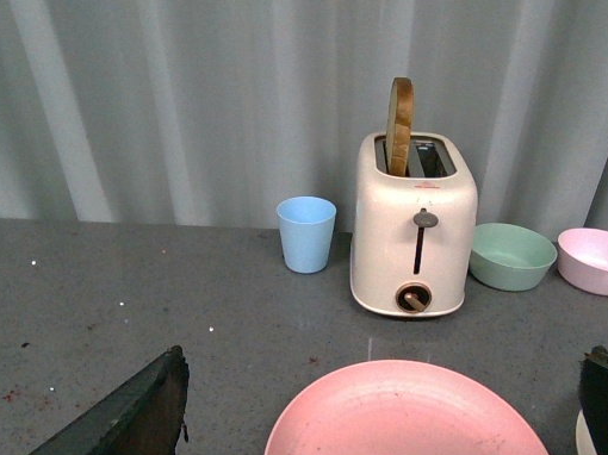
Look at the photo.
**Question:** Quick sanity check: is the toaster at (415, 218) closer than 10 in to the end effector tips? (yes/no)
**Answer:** no

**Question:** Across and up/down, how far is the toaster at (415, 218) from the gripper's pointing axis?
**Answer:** The alignment correction needed for the toaster at (415, 218) in the gripper frame is 6.7 cm to the right and 12.8 cm down.

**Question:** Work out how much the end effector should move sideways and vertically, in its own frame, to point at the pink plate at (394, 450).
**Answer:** The gripper should go 3.9 cm to the right and 28.0 cm down.

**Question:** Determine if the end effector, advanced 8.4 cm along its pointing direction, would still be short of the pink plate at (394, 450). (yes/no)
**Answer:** yes

